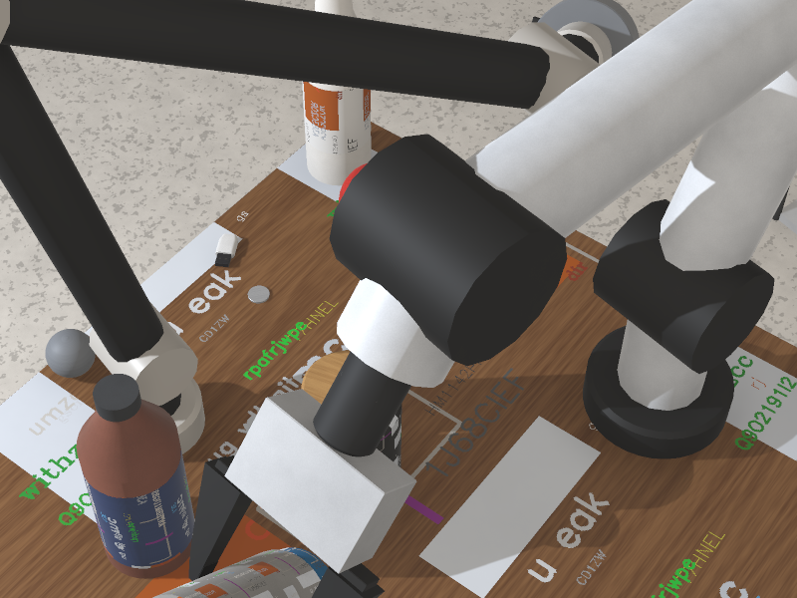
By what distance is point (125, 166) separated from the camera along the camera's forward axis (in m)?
2.298

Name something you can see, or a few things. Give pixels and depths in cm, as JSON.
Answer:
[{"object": "ball", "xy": [70, 353], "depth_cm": 114.6}, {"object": "USB stick", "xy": [225, 249], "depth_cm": 125.7}]

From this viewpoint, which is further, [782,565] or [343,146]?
[343,146]

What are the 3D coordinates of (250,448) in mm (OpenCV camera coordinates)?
(-87, 88, 843)

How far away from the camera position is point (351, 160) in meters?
1.300

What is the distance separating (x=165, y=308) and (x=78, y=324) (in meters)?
0.905

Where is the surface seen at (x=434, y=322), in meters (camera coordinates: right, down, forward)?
(0.019, 0.012, 0.750)

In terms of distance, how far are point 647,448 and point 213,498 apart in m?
0.391

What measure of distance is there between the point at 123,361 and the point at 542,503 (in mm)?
335

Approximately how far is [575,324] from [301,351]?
0.233m

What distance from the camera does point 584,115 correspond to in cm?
79.8

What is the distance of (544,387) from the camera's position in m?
1.172

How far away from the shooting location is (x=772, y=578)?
1059mm

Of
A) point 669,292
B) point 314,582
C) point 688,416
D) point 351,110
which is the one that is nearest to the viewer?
point 314,582

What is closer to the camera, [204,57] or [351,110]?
[204,57]

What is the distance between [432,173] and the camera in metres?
0.767

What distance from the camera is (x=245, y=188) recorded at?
2268mm

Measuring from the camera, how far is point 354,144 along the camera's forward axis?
128.6 centimetres
